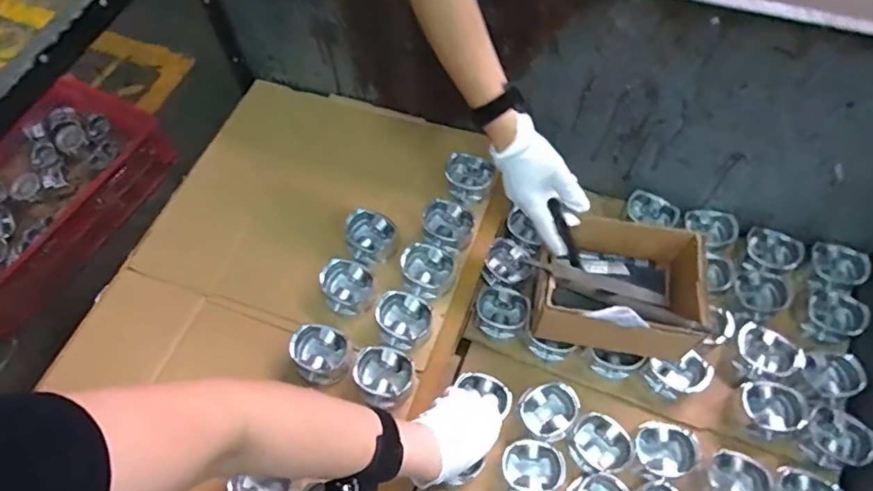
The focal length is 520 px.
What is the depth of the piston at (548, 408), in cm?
70.7
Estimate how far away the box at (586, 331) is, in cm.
70.1
